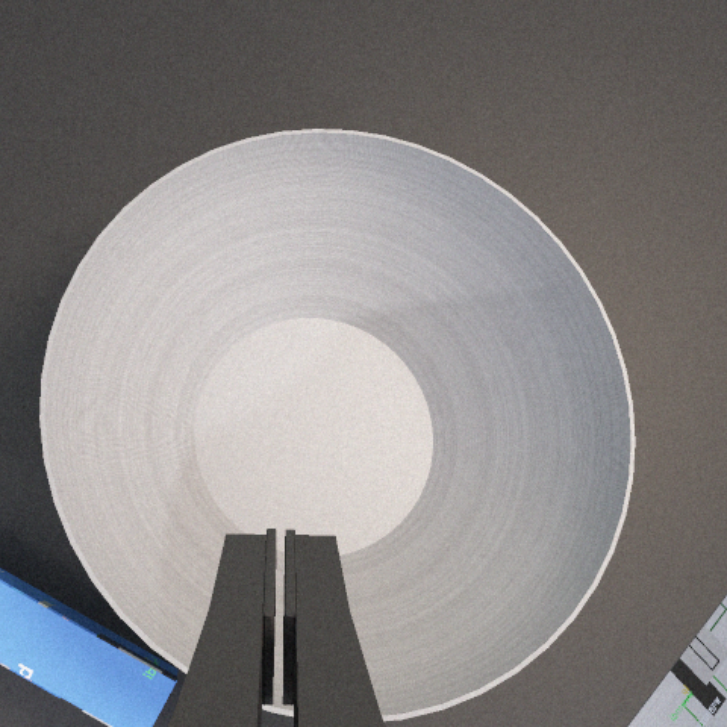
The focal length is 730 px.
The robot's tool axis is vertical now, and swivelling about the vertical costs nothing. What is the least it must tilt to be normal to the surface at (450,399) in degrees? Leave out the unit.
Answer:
47
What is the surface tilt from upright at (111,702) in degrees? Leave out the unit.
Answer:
90
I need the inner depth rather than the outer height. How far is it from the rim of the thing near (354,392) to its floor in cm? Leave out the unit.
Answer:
9.1
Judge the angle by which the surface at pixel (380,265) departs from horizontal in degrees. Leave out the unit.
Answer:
51
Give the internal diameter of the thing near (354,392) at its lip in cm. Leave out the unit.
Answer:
25.4
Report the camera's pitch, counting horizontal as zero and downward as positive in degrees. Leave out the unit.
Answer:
68
